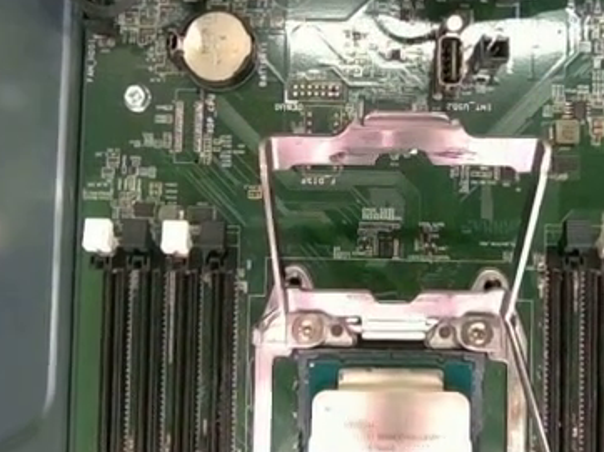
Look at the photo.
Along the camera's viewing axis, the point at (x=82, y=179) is 19.5 cm out.
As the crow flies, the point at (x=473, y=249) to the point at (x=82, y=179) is 11.3 cm.
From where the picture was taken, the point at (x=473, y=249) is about 18.5 cm away.
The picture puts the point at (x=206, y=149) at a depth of 19.2 cm.
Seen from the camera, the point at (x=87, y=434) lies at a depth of 19.0 cm.
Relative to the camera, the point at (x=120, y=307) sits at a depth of 18.8 cm.
